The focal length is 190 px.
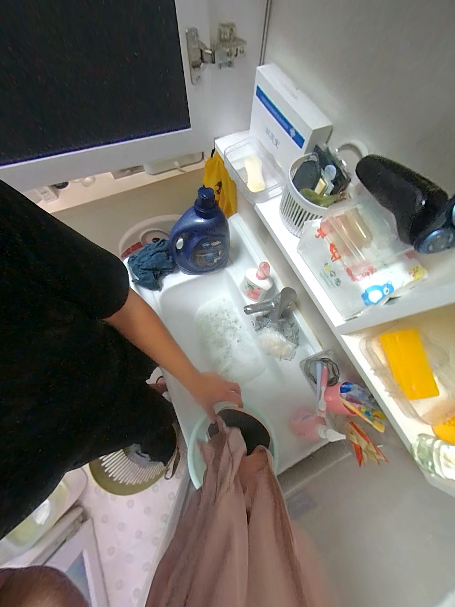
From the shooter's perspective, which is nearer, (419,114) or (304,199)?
(304,199)

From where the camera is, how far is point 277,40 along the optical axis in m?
0.34

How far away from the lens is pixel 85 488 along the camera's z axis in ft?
3.59

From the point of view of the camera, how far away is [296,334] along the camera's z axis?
0.63 metres

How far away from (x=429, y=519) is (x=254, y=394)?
0.41m

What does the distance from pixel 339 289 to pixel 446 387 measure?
213 millimetres

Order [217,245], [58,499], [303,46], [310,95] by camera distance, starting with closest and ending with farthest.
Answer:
[303,46]
[310,95]
[217,245]
[58,499]

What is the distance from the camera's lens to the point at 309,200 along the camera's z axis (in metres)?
0.29

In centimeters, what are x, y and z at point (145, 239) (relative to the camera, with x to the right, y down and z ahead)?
(-33.7, -26.3, 79.1)

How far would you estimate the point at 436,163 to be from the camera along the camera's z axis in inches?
18.20

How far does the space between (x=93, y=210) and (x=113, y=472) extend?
1302mm

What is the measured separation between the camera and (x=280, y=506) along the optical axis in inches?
7.27

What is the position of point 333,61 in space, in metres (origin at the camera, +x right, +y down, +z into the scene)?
(0.140, -0.321, 0.257)

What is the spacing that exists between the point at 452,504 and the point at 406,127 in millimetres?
686

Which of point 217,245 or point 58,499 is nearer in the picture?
point 217,245

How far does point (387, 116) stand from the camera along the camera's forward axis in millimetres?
367

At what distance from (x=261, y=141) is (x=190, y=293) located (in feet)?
1.65

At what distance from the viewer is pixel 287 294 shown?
53.0 cm

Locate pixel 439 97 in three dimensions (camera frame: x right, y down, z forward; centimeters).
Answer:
(38.2, -37.1, 34.8)

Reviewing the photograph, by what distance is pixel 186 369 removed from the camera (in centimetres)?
45.7

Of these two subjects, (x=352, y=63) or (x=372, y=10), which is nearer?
(x=372, y=10)

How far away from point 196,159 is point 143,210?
41.0 centimetres

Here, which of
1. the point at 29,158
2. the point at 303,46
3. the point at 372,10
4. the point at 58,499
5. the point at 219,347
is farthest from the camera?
the point at 58,499
